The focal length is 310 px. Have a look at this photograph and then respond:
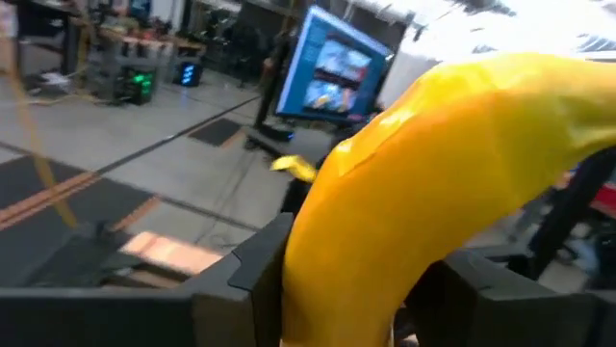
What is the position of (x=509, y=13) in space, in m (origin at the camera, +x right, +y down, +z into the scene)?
(2.565, -2.090, 3.969)

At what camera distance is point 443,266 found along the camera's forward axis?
0.230ft

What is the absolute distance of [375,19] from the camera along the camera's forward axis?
4.610 meters

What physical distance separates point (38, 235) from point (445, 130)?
2.279 metres

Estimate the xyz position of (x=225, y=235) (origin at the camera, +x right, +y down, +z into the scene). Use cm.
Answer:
(-63.7, 44.4, 233.9)

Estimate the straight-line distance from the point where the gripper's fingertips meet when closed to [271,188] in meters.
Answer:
3.323

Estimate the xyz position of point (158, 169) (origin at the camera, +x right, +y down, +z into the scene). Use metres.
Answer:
(-1.410, -0.067, 2.875)

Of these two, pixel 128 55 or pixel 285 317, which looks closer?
pixel 285 317

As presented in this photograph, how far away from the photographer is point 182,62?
17.275 feet

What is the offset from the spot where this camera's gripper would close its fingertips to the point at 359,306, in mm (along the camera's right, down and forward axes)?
(1, 10, -39)

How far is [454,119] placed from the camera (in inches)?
2.37

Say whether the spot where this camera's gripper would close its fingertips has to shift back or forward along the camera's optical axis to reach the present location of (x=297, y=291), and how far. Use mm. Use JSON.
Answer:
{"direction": "back", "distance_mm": 36}

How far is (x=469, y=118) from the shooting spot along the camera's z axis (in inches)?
2.35

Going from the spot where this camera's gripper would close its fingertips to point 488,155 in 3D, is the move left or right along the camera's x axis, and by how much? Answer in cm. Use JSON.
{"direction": "right", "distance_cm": 2.4}

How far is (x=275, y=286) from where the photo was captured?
0.078 metres

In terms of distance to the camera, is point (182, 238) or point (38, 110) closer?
point (182, 238)

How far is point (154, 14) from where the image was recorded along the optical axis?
4739 mm

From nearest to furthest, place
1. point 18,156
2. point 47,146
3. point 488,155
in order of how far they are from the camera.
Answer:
point 488,155, point 18,156, point 47,146

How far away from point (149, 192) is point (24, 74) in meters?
2.453

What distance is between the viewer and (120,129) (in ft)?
11.049

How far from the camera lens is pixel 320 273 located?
0.070m

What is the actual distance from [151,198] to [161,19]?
12.058ft

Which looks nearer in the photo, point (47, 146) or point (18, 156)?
point (18, 156)

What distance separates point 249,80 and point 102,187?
365.7 centimetres

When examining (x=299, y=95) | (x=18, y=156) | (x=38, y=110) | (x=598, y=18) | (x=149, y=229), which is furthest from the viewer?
(x=598, y=18)

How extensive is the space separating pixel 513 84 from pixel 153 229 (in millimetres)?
2355

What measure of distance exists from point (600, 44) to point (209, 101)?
549.8 cm
